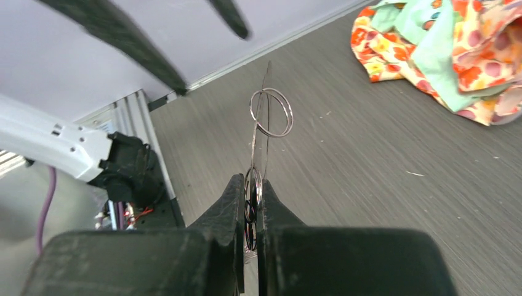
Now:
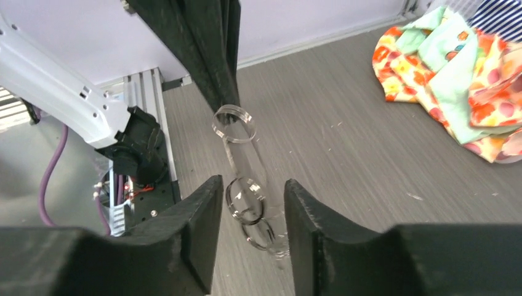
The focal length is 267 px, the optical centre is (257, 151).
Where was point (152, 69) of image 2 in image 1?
[136, 92]
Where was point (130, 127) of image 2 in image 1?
[114, 154]
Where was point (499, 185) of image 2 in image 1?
[500, 147]
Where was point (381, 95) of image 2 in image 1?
[365, 77]
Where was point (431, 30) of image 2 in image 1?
[404, 3]
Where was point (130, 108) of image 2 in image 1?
[110, 135]
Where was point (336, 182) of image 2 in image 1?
[333, 173]
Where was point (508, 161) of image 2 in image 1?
[505, 122]
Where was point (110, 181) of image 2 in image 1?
[110, 210]
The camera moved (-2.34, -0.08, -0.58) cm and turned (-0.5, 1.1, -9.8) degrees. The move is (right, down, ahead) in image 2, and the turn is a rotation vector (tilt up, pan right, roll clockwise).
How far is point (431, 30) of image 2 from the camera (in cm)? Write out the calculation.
Match in image 1: (404, 3)
Lens distortion: small
With the camera's turn undone = (404, 3) rotated by (0.5, -1.1, 9.8) degrees = (421, 28)
Shift in x = 421 - 431 = -10 px
Pixels from centre = 421 - 257 = 164 px
Depth = (focal length × move right - pixels from centre × move ahead) / shift = (267 × (-2.34) - 164 × (-0.58)) / (-10) = (-624.78 - (-95.12)) / (-10) = -529.66 / (-10) = 53.0 cm
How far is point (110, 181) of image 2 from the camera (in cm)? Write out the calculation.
Match in image 1: (110, 210)
Lens distortion: small
With the camera's turn undone = (110, 210) rotated by (0.5, -1.1, 9.8) degrees = (96, 182)
Shift in x = 96 - 110 = -14 px
Pixels from centre = 96 - 257 = -161 px
Depth = (focal length × move right - pixels from centre × move ahead) / shift = (267 × (-2.34) - (-161) × (-0.58)) / (-14) = (-624.78 - 93.38) / (-14) = -718.16 / (-14) = 51.3 cm
